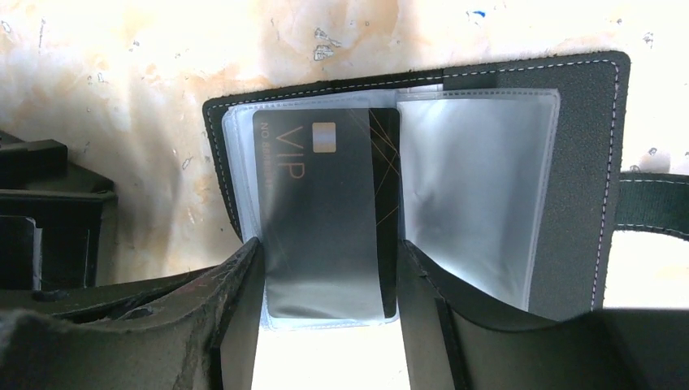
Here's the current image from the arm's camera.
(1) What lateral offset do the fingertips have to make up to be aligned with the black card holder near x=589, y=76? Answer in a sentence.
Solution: It's 8.8cm right.
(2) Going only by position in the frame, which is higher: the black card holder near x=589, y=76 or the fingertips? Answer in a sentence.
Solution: The black card holder near x=589, y=76 is higher in the frame.
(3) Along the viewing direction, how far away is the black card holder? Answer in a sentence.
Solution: The depth is 11.9cm.
